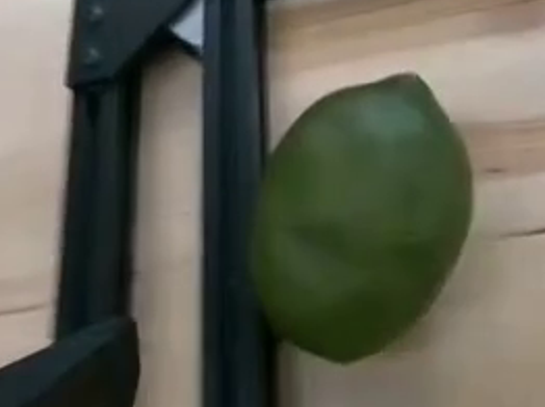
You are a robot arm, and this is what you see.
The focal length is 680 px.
**What is the maximum extent of the pebbly dark-green lime (millimetres)?**
approx. 88 mm

